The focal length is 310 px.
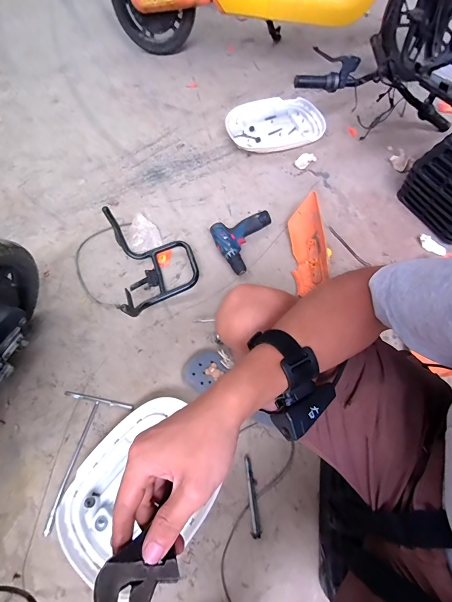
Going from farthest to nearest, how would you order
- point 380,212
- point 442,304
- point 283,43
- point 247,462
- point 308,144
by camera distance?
point 283,43
point 308,144
point 380,212
point 247,462
point 442,304

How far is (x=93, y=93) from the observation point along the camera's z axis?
1.35 metres

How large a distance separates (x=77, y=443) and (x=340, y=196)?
103.3 centimetres

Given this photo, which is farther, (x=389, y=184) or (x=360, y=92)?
(x=360, y=92)

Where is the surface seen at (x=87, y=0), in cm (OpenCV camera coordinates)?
(-74.4, -161.4, 168.5)

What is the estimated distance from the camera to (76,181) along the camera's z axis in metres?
1.11

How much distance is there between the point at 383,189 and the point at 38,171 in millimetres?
1204

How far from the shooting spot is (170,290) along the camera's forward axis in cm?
89.7

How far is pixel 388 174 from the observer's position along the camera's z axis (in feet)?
3.52

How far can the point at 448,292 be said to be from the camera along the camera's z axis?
25.2 cm

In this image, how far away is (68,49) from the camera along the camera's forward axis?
150.0 centimetres

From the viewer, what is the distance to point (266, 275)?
36.07 inches

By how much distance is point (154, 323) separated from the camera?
2.815ft

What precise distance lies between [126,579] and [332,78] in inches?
47.99

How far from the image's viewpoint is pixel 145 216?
3.302 ft

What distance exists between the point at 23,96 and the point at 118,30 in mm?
587

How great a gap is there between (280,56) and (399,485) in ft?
5.47

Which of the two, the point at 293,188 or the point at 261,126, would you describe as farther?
the point at 261,126

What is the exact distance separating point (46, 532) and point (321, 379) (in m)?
0.67

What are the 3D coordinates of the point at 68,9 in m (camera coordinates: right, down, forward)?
(-0.833, -1.540, 1.658)

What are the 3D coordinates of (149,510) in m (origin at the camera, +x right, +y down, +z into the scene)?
(-0.063, 0.173, 0.259)

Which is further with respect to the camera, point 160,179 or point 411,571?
point 160,179

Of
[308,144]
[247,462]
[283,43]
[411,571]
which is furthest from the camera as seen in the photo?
[283,43]
